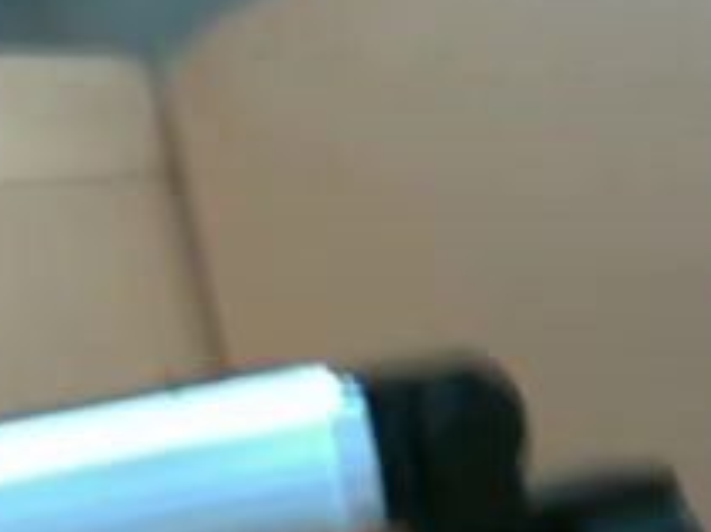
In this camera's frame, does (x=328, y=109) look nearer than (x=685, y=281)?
No

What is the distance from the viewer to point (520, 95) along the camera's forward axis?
842mm

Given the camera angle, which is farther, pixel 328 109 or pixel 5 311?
pixel 5 311

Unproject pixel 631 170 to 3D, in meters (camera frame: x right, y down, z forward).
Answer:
(0.184, -0.063, 0.784)

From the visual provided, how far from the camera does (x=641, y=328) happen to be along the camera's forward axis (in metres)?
0.797

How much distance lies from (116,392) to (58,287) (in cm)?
12.5

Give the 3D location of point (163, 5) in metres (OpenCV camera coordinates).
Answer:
(-0.568, -0.757, 3.218)

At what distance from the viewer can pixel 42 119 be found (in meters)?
1.139

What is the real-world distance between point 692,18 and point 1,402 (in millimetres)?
706

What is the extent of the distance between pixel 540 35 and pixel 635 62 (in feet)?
0.262

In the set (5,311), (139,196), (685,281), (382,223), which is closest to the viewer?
(685,281)

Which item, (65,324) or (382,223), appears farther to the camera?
(65,324)

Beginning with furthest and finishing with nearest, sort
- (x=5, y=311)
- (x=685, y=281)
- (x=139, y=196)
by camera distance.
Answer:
(x=139, y=196) → (x=5, y=311) → (x=685, y=281)

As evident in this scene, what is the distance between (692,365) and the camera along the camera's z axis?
773 millimetres

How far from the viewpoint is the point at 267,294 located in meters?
1.088

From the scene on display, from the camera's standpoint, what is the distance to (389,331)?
976mm

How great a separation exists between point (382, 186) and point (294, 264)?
14.3 cm

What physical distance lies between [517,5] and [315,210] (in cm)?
27.8

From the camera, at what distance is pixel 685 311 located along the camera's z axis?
0.770 m

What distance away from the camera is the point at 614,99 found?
0.786 metres

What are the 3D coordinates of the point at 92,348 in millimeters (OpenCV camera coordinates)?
(-277, 87, 1122)

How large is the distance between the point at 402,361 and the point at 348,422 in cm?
57.3

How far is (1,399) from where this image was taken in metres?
1.053
